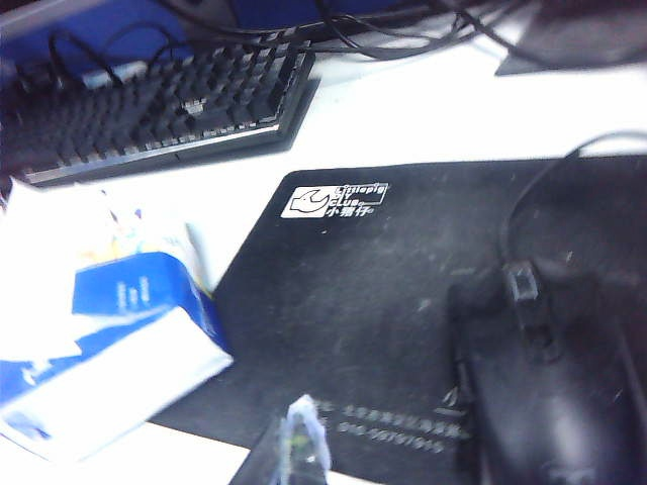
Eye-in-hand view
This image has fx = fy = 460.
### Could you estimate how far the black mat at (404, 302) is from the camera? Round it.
24 centimeters

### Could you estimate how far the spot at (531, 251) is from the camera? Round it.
24 centimeters

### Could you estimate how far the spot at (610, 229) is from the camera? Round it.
23 centimeters

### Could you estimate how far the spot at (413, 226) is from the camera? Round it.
28 centimeters

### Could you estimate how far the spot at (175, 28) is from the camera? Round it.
54 centimeters

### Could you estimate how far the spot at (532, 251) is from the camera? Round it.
24 centimeters

